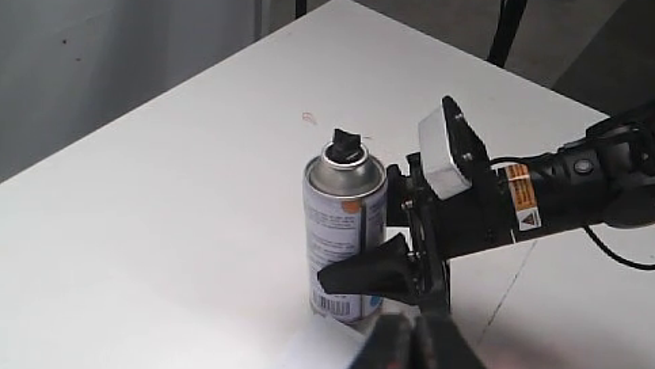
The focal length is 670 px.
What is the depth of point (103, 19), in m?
0.961
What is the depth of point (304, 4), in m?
1.260
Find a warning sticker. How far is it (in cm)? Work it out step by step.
Position in the image: (521, 191)
Opposite edges: (512, 163), (532, 228)
Span in pixels = sqrt((532 - 512)^2 + (228 - 163)^2) = 68 px
True span ≈ 4.3 cm
Distance from the camera = focal length * true span / span in pixels = 670 * 4.3 / 68 = 42.4 cm
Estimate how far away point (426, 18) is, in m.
2.666
